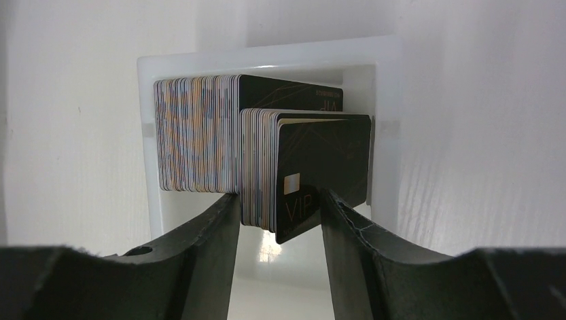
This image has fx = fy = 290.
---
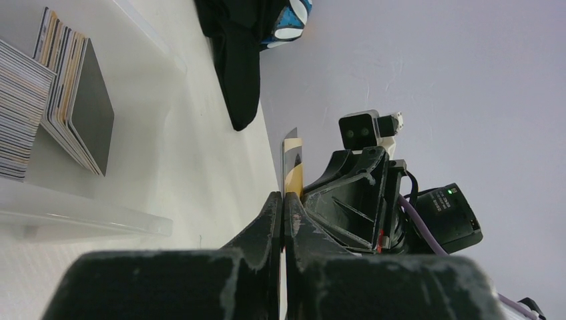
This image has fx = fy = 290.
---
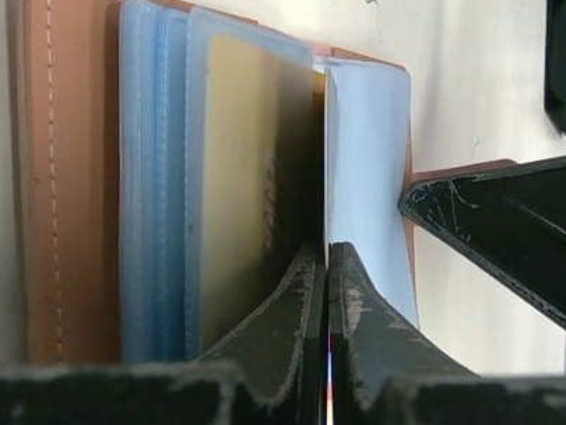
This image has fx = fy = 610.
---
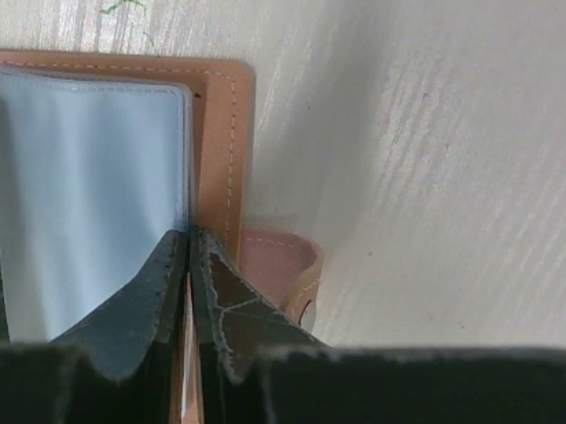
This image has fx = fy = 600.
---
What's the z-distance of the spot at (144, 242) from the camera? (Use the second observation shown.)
246 mm
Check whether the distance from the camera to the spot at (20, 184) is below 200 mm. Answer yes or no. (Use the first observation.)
no
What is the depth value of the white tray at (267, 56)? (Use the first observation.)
200 mm
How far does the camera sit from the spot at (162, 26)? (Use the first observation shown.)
219 mm
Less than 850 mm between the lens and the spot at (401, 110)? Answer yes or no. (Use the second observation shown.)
yes
